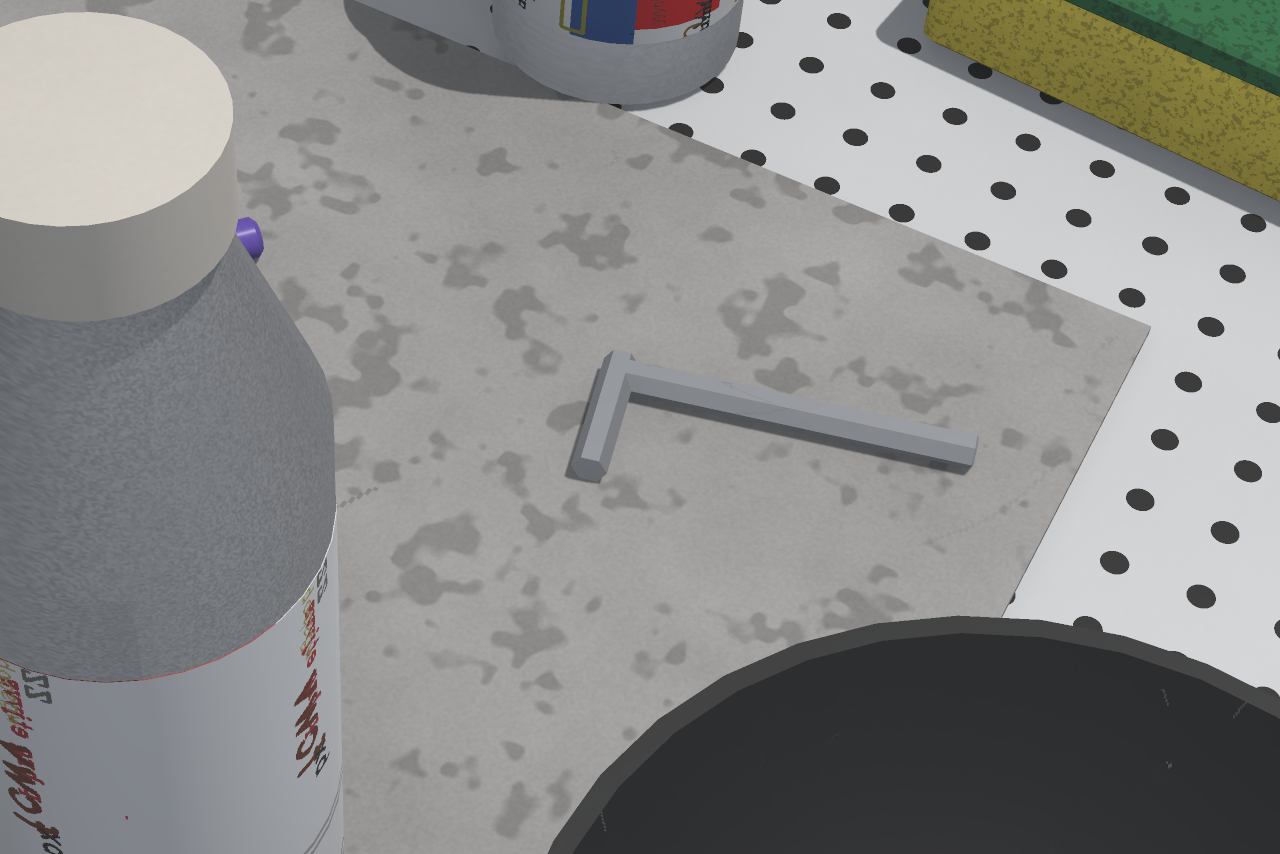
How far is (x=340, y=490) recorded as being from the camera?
1.319ft

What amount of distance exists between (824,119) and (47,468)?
0.250 m

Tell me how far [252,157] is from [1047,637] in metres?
0.183

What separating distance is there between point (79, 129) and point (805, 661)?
142mm

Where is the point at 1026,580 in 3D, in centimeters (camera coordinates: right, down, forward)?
(6.3, 2.5, 40.4)

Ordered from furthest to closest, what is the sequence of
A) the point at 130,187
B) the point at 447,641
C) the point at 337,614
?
the point at 447,641 → the point at 337,614 → the point at 130,187

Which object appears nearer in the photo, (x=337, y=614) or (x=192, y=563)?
(x=192, y=563)

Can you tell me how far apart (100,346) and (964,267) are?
23.4cm

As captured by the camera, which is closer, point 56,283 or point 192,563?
point 56,283

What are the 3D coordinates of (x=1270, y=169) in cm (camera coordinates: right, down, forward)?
(11.8, -4.8, 46.1)

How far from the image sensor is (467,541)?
1.304ft

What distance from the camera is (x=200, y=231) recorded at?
23.7 centimetres

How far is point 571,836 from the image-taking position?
1.045 feet

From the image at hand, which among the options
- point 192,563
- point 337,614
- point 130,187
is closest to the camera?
point 130,187

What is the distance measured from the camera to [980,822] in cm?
35.4

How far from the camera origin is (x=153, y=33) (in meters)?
0.245

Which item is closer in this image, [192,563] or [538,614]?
[192,563]

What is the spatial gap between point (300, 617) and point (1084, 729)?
125mm

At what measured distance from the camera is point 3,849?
0.308 m

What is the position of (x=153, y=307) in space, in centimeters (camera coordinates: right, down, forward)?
(-4.7, -1.2, 23.9)

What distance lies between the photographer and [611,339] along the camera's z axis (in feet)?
1.405

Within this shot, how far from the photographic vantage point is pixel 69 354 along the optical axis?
242 mm
